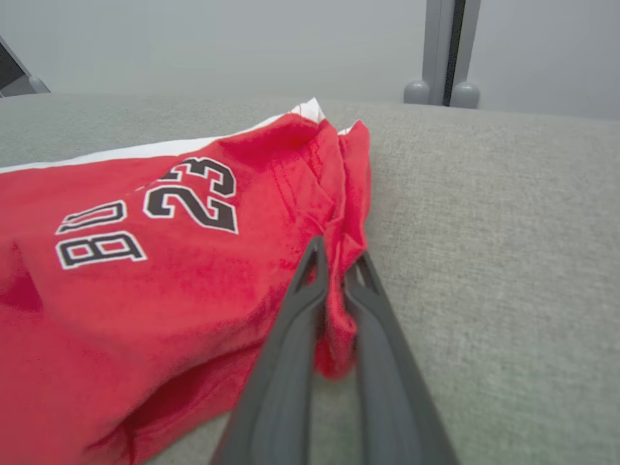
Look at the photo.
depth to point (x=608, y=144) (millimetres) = 163
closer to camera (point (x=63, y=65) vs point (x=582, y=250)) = point (x=582, y=250)
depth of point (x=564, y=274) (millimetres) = 111
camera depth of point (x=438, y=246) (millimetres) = 128
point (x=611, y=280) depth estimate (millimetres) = 106
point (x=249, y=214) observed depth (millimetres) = 129
